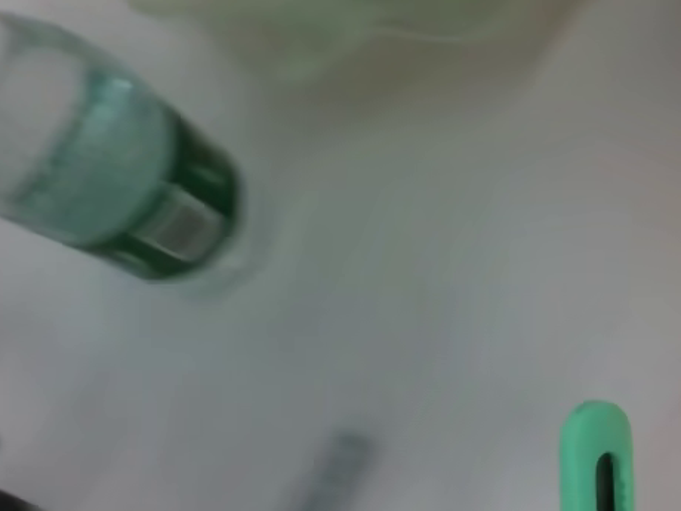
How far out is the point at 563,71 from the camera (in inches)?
13.20

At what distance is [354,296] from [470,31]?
11.4 cm

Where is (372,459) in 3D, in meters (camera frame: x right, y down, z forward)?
(0.011, 0.072, 0.316)

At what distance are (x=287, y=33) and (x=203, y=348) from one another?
0.456ft

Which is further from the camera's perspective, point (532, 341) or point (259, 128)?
point (259, 128)

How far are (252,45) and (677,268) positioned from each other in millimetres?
200

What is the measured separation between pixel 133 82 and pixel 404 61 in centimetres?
12.3

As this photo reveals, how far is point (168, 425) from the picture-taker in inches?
13.75

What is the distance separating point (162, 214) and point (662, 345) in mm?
170

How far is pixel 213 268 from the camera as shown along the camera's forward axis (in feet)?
1.08

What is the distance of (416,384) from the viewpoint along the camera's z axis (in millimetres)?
320

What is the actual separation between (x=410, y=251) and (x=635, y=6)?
12.2 centimetres

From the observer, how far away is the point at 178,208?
29.6cm

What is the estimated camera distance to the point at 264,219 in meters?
0.35

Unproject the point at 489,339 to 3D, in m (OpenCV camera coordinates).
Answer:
(0.053, 0.030, 0.315)

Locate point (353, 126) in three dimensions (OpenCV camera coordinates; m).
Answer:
(0.005, -0.052, 0.360)

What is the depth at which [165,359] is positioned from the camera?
0.36 metres

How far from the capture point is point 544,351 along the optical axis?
30.8cm

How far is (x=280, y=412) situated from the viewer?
33.5 centimetres

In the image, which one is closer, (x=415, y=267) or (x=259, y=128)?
(x=415, y=267)
